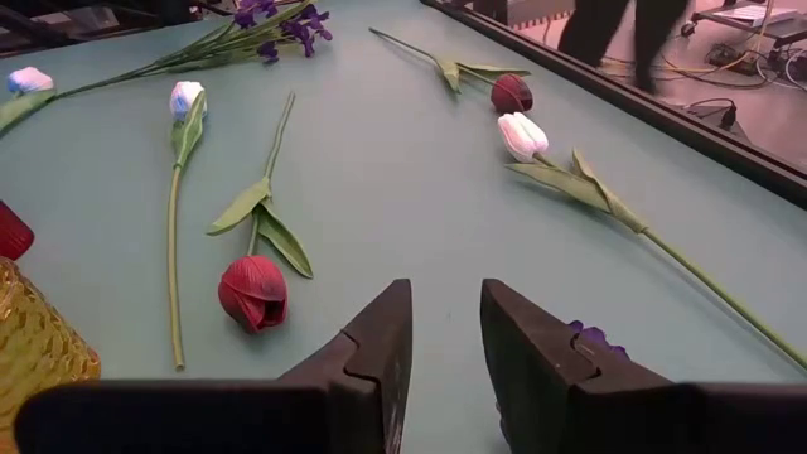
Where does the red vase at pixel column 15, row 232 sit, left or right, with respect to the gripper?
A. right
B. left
B
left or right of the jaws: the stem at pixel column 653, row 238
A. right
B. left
A
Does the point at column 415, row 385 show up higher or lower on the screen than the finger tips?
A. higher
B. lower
B
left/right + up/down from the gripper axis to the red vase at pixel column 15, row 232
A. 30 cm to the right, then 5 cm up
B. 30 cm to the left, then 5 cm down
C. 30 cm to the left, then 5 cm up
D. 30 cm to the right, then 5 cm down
B
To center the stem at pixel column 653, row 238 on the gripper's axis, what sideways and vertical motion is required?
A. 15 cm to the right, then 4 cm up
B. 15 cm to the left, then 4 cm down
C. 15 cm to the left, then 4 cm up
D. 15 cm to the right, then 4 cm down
D
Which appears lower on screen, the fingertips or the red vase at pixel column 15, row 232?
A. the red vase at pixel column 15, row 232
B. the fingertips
B
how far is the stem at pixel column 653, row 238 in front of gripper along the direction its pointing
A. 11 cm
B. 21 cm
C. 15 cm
C
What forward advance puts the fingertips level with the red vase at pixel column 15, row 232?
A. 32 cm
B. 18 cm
B
